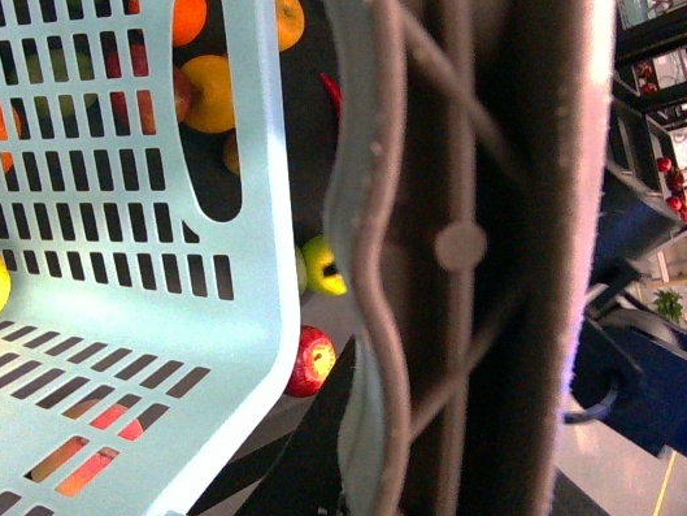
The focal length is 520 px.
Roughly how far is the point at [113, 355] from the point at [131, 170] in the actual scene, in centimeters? 9.2
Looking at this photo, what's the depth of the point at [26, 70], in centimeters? 24.5
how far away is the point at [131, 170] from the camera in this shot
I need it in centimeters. 25.9
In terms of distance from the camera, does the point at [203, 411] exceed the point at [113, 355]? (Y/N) N
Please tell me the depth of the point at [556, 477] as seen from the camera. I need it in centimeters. 7.7
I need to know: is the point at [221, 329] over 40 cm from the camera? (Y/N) N
